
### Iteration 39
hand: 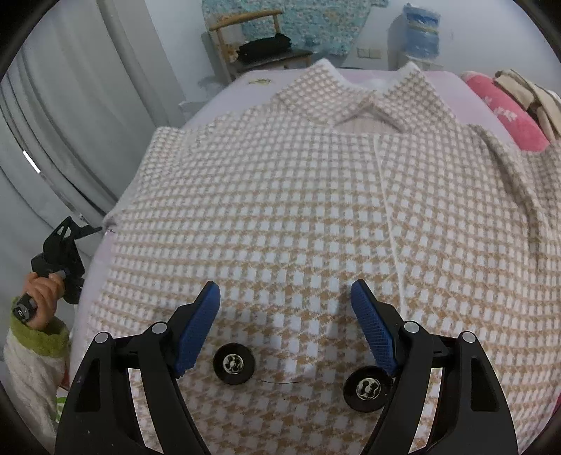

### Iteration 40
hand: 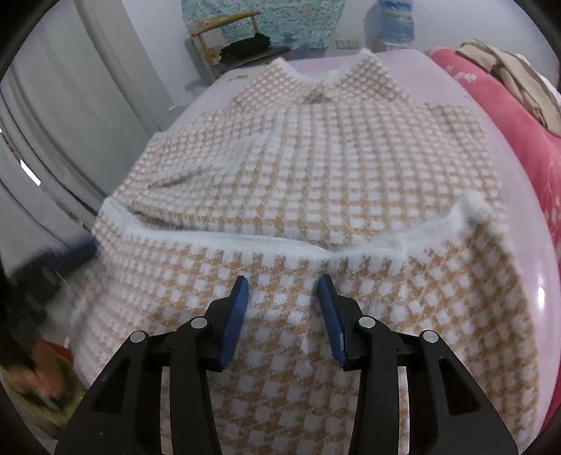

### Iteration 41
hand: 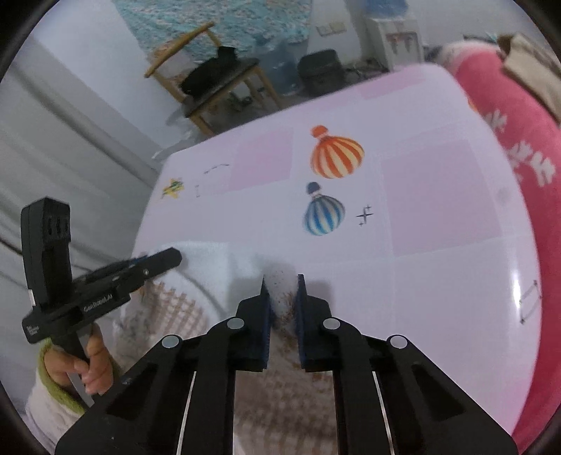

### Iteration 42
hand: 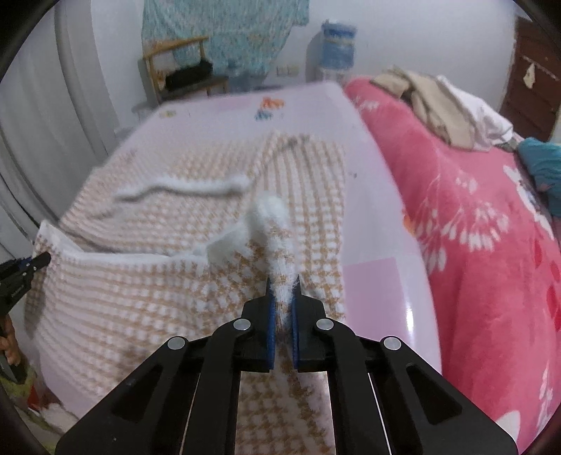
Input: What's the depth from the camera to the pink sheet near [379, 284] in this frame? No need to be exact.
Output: Approximately 7 in.
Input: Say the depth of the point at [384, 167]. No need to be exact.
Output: Approximately 11 in.
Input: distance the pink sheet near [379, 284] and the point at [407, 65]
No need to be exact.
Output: Approximately 75 in.
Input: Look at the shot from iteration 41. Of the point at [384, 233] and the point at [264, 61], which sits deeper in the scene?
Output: The point at [264, 61].
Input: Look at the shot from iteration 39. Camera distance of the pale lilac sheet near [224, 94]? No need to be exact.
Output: Approximately 17 in.
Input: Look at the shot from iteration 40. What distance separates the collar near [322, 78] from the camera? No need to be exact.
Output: Approximately 10 in.
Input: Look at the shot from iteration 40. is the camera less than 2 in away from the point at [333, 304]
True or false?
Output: False.
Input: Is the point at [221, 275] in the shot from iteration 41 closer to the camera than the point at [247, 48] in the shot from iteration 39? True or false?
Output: True.
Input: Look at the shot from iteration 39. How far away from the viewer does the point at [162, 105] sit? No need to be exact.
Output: Approximately 45 in.
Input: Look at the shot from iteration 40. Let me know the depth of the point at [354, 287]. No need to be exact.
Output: Approximately 4 in.
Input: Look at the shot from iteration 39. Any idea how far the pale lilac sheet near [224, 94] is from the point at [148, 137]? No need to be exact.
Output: Approximately 41 in.
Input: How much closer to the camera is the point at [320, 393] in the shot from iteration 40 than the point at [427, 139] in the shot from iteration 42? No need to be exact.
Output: 8 in.
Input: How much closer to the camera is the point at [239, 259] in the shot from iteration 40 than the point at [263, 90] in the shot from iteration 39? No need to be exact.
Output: 11 in.
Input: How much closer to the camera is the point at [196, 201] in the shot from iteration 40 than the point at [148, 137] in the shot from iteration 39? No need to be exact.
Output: 37 in.
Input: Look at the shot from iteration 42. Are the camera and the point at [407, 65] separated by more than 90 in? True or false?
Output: False.
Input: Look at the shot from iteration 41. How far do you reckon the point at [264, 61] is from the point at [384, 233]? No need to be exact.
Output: Approximately 53 in.
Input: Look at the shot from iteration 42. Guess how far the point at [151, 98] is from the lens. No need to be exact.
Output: Approximately 51 in.
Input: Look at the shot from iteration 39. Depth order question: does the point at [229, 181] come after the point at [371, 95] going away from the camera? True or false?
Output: False.
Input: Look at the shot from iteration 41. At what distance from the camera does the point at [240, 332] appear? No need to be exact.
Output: Approximately 3 in.
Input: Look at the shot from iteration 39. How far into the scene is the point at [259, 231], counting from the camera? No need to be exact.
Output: Approximately 6 in.
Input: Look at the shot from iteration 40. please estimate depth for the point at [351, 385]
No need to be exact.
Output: Approximately 3 in.
